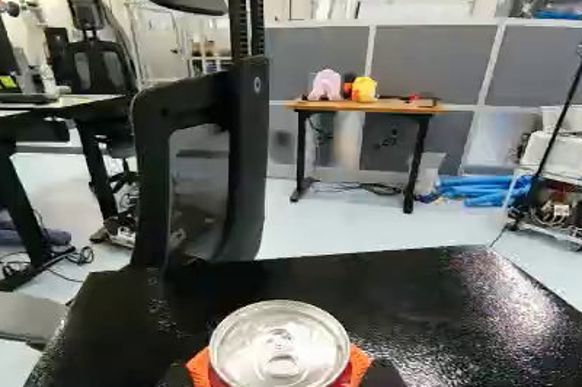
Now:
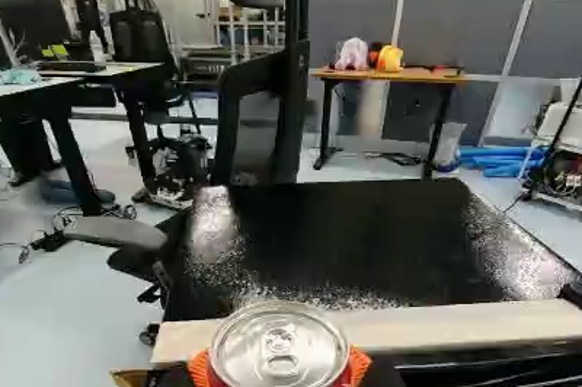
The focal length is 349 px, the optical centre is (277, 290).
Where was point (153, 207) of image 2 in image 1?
[113, 248]
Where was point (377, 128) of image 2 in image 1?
[355, 159]
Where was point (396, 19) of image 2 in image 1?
[368, 51]
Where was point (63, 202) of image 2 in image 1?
[10, 246]
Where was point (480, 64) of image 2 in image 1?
[456, 94]
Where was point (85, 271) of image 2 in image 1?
hidden
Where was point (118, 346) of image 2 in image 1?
out of view
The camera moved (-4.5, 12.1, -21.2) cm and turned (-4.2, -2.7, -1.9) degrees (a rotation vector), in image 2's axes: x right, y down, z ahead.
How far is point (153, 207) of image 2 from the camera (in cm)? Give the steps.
In image 1: (113, 248)
Lens distortion: small
With the camera's turn undone = (113, 248) rotated by (4.2, 2.7, 1.9) degrees = (133, 218)
Disparity in x = 133 − 153 = -20 px
Pixels from centre = 133 − 277 = -144 px
Depth = (focal length × move right − pixels from centre × move ahead) / disparity = (349 × (-4.5) − (-144) × (-21.2)) / (-20) = (-1570.5 − 3052.8) / (-20) = -4623.3 / (-20) = 231.2 cm
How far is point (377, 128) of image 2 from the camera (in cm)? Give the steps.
In image 1: (355, 159)
Lens distortion: small
With the camera's turn undone = (355, 159) rotated by (4.2, 2.7, 1.9) degrees = (380, 130)
Disparity in x = 380 − 377 = 3 px, too small to triangulate
Depth by eye ≈ 309.1 cm
